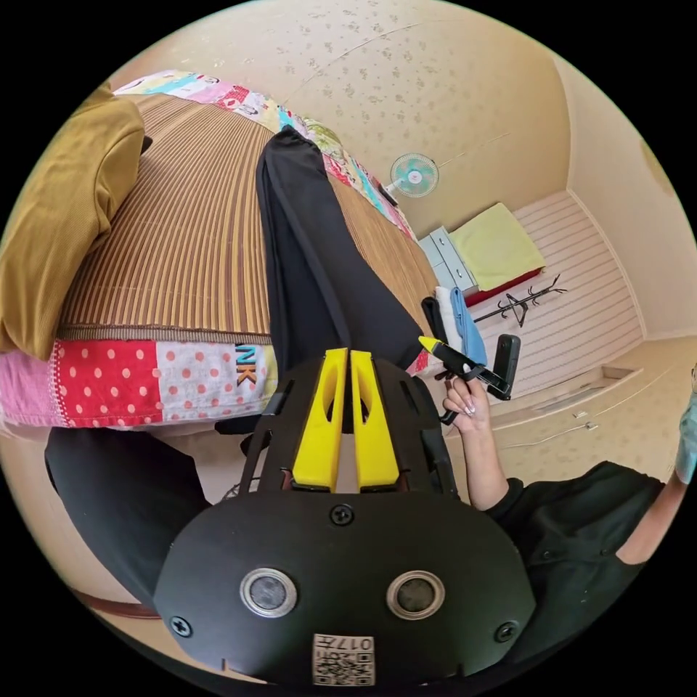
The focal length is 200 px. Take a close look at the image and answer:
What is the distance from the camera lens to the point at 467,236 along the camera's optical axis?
2190mm

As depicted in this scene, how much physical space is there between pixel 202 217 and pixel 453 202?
2.73m

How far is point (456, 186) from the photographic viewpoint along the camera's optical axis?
64.26 inches

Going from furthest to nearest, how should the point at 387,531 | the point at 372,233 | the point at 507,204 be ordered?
the point at 507,204
the point at 372,233
the point at 387,531

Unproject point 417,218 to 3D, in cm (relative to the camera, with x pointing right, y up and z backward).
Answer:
(80.0, 169.0, -210.5)

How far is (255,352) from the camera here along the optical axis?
0.27 m

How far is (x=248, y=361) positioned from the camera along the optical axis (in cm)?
25.6

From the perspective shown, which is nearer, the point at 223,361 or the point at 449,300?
the point at 223,361

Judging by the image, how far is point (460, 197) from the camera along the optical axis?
1.78 metres

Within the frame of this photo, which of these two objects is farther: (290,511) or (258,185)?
(258,185)

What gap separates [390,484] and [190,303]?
0.906ft

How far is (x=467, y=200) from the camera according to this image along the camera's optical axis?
1.84 m

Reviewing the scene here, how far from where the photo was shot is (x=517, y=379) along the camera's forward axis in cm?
221.9

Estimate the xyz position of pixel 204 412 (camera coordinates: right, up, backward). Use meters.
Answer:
(-0.188, -0.072, -0.217)

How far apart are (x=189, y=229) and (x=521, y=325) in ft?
9.80

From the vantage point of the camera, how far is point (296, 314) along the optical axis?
1.021 ft

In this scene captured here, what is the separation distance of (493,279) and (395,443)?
2.81 metres

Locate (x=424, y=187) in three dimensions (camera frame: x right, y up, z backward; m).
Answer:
(0.615, 1.427, -1.322)

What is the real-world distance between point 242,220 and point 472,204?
113.29 inches

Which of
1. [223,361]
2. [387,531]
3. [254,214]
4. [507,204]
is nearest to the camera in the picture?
[387,531]

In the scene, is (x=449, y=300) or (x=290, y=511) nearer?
(x=290, y=511)

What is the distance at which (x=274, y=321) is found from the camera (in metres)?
0.28

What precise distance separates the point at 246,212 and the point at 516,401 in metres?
3.22
